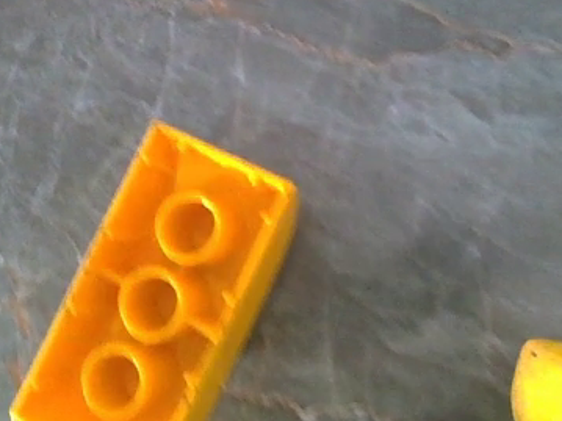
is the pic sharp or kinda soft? It's a bit soft and grainy, but the main things are still easy to make out.
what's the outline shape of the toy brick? It's an oblong rectangle, partly cut off by the bottom of the frame.
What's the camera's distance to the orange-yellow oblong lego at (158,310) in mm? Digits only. 122
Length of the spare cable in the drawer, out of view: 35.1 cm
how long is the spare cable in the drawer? The spare cable is 35.1 cm long.
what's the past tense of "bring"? The past tense of "bring" is "brought".
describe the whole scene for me An orange-yellow toy brick lies upside down on a grey, veined, stone-look surface, showing three round tubes inside. Part of a smooth yellow object pokes in at the lower right edge. The rest of the surface is clear.
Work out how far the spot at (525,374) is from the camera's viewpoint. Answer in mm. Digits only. 97
